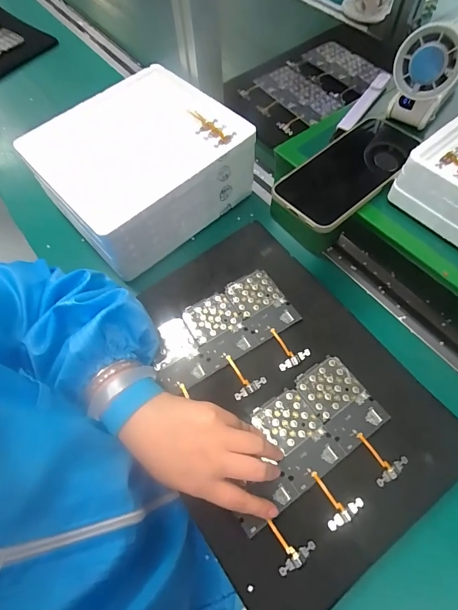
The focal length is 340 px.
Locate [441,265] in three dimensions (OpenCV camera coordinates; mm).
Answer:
(186, -35, 299)

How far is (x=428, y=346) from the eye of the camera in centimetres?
38.1

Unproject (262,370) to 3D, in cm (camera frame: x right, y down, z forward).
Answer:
(3.4, 6.7, 35.1)

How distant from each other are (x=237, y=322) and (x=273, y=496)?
0.559 feet

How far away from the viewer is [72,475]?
0.768 feet

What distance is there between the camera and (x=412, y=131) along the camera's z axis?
380 mm

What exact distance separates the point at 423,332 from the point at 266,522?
26.4cm

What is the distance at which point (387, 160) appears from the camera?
0.42 meters

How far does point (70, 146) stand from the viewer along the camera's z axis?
43.8 centimetres

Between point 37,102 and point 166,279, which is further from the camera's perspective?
point 37,102

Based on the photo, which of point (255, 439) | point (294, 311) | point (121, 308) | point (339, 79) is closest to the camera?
point (255, 439)

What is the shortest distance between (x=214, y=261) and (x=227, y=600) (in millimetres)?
373

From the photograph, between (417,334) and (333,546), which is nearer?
(333,546)

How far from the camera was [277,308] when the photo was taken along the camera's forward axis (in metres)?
0.38

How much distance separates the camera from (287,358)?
35.4 cm

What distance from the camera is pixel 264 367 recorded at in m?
0.35

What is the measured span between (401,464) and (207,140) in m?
0.40

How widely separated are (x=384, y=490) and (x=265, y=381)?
14.0 centimetres

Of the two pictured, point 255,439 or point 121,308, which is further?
point 121,308

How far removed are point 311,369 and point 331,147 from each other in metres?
0.24

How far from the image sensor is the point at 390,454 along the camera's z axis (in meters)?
0.31

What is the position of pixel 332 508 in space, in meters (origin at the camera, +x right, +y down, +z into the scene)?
(0.090, 0.178, 0.298)

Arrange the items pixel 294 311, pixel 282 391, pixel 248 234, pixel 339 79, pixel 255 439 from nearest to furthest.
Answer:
1. pixel 255 439
2. pixel 282 391
3. pixel 294 311
4. pixel 248 234
5. pixel 339 79
